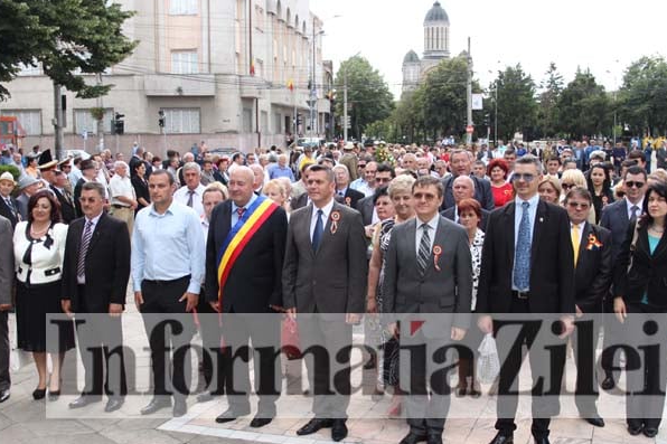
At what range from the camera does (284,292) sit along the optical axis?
5.52 metres

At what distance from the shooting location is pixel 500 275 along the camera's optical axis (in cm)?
500

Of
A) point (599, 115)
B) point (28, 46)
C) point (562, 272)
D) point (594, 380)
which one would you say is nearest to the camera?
point (562, 272)

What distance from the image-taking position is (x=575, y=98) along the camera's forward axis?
57.4 metres

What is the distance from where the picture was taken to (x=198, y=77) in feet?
152

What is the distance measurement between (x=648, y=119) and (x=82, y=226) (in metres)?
58.0

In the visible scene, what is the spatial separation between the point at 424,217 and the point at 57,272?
305 centimetres

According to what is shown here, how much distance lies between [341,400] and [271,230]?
1306mm

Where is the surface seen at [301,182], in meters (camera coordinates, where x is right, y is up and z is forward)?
(-0.43, 0.53, 10.71)

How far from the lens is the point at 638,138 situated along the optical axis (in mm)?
60192

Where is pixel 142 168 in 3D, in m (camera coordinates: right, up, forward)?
(-3.55, 1.00, 14.86)

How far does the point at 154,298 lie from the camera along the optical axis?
5.90 m

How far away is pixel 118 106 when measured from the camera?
45797mm

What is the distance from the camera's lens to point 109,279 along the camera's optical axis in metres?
6.06

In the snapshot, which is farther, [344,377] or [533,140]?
[533,140]

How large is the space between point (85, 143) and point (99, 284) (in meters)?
38.7

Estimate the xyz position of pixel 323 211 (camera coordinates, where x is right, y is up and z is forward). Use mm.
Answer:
(-65, 69, 5471)

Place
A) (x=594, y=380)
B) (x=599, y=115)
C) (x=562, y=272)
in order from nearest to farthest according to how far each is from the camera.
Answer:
(x=562, y=272) → (x=594, y=380) → (x=599, y=115)

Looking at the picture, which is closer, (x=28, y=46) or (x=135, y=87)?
(x=28, y=46)

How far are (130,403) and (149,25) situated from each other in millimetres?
42668

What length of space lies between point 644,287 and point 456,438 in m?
1.68

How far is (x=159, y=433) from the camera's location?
565cm

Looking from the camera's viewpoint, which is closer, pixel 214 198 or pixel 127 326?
pixel 214 198
